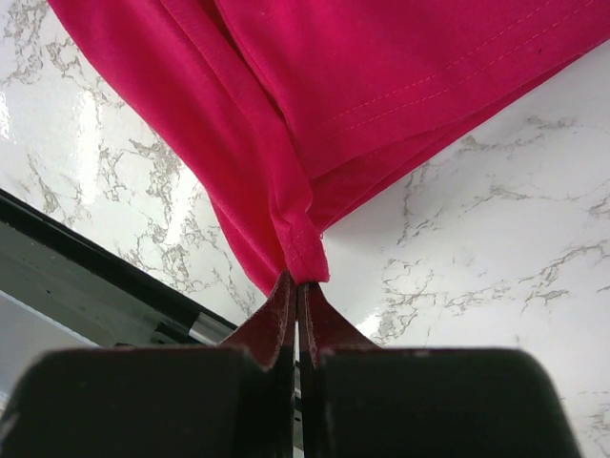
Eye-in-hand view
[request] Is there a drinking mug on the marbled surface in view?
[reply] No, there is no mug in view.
[request] Which one's nearer, the cloth @ [381, 86] or the spot at [70, 87]? Tell me briefly.
[reply] The cloth @ [381, 86], I think.
[request] Estimate the distance that separates the cloth @ [381, 86] and the spot at [507, 392]. Tell me briefly.
[reply] About 5.4 inches, straight-line.
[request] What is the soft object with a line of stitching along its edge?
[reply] It is a piece of pinkish-red fabric, possibly a garment.
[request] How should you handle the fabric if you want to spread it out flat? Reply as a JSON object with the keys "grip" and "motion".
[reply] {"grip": "pinch an edge or corner firmly between the fingertips", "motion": "lift gently, then pull slowly outward to open the folds without dragging the whole piece"}
